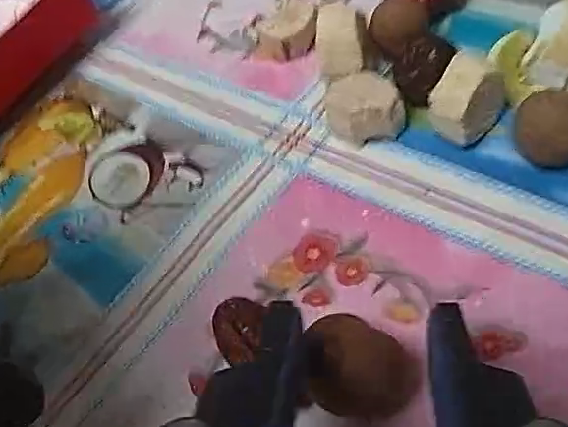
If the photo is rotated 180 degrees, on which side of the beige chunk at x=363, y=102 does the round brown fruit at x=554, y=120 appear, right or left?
Left.

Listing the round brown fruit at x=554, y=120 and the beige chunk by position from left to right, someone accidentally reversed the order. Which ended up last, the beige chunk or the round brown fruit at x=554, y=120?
The beige chunk.

